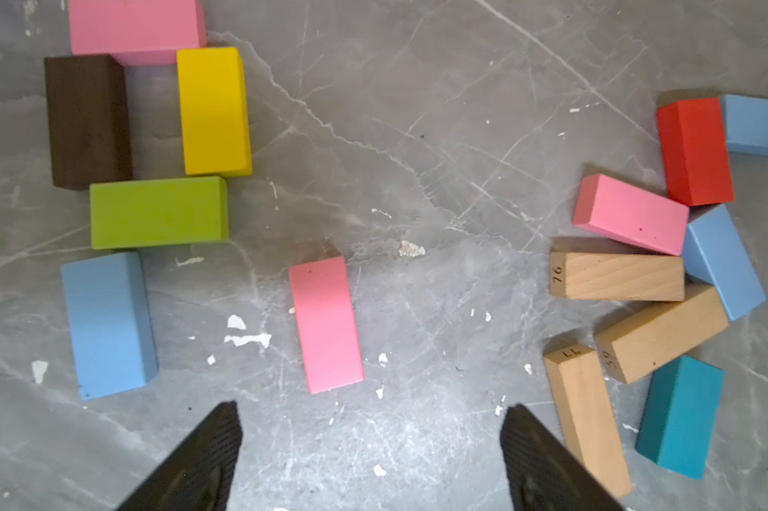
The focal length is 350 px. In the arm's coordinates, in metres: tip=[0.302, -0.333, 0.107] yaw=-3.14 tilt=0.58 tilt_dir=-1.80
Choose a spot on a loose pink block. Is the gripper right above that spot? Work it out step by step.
Loose pink block: pixel (327, 322)
Going straight down, the gripper lands at: (340, 347)
Gap right in the picture ≈ -0.006 m
Gap up in the picture ≈ 0.011 m
Picture right, in the arm's axes = (cos(yaw), sin(yaw)) = (cos(-3.14), sin(-3.14)) = (-1.000, -0.002)
Picture up, in the arm's axes = (-sin(yaw), cos(yaw)) = (0.002, -1.000)
Move = gap right × picture right + gap up × picture up = -0.006 × (-1.000, -0.002) + 0.011 × (0.002, -1.000) = (0.006, -0.011) m
Target = tip + move = (0.302, -0.333) + (0.006, -0.011) = (0.308, -0.344) m
Distance to move = √(0.006² + (-0.011)²) = 0.013 m
Lined up (within 0.02 m)? 0.013 < 0.02, so yes
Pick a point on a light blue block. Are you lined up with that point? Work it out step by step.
Light blue block: pixel (109, 322)
Going straight down, the gripper lands at: (340, 347)
Gap right in the picture ≈ -0.108 m
Gap up in the picture ≈ 0.013 m
Picture right, in the arm's axes = (cos(yaw), sin(yaw)) = (cos(-3.14), sin(-3.14)) = (-1.000, -0.002)
Picture up, in the arm's axes = (-sin(yaw), cos(yaw)) = (0.002, -1.000)
Move = gap right × picture right + gap up × picture up = -0.108 × (-1.000, -0.002) + 0.013 × (0.002, -1.000) = (0.108, -0.013) m
Target = tip + move = (0.302, -0.333) + (0.108, -0.013) = (0.410, -0.346) m
Distance to move = √(0.108² + (-0.013)²) = 0.109 m
Lined up (within 0.02 m)? 0.109 ≥ 0.02, so no
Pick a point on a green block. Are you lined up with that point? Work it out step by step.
Green block: pixel (157, 211)
Going straight down, the gripper lands at: (340, 347)
Gap right in the picture ≈ -0.088 m
Gap up in the picture ≈ 0.063 m
Picture right, in the arm's axes = (cos(yaw), sin(yaw)) = (cos(-3.14), sin(-3.14)) = (-1.000, -0.002)
Picture up, in the arm's axes = (-sin(yaw), cos(yaw)) = (0.002, -1.000)
Move = gap right × picture right + gap up × picture up = -0.088 × (-1.000, -0.002) + 0.063 × (0.002, -1.000) = (0.088, -0.063) m
Target = tip + move = (0.302, -0.333) + (0.088, -0.063) = (0.390, -0.396) m
Distance to move = √(0.088² + (-0.063)²) = 0.108 m
Lined up (within 0.02 m)? 0.108 ≥ 0.02, so no
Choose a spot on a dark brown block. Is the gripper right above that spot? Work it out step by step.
Dark brown block: pixel (86, 120)
Going straight down, the gripper lands at: (340, 347)
Gap right in the picture ≈ -0.122 m
Gap up in the picture ≈ 0.103 m
Picture right, in the arm's axes = (cos(yaw), sin(yaw)) = (cos(-3.14), sin(-3.14)) = (-1.000, -0.002)
Picture up, in the arm's axes = (-sin(yaw), cos(yaw)) = (0.002, -1.000)
Move = gap right × picture right + gap up × picture up = -0.122 × (-1.000, -0.002) + 0.103 × (0.002, -1.000) = (0.122, -0.103) m
Target = tip + move = (0.302, -0.333) + (0.122, -0.103) = (0.424, -0.436) m
Distance to move = √(0.122² + (-0.103)²) = 0.160 m
Lined up (within 0.02 m)? 0.160 ≥ 0.02, so no
